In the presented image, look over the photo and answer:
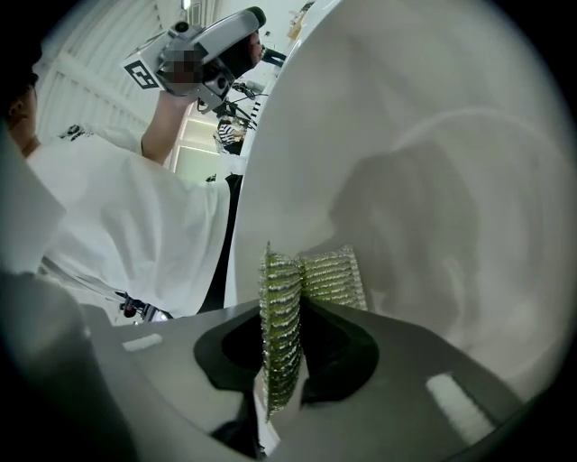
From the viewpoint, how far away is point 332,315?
0.222 feet

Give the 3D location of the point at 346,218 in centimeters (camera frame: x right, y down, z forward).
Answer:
(5.9, -1.1, 13.2)

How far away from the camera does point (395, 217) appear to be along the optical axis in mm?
89

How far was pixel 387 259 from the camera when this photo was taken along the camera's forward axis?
9.2 centimetres

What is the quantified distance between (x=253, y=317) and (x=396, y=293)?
104mm

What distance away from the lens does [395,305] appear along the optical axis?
3.29 inches

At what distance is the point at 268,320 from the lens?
0.073 meters

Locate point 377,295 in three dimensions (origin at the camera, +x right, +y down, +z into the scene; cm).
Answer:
(8.4, 6.2, 10.8)

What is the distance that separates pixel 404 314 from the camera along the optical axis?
8.4 centimetres

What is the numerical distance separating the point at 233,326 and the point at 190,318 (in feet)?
0.087

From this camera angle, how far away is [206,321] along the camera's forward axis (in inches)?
2.38

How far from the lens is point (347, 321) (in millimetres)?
59

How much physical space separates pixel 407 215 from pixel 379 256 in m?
0.039

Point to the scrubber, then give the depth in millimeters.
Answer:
[281, 317], 76 millimeters
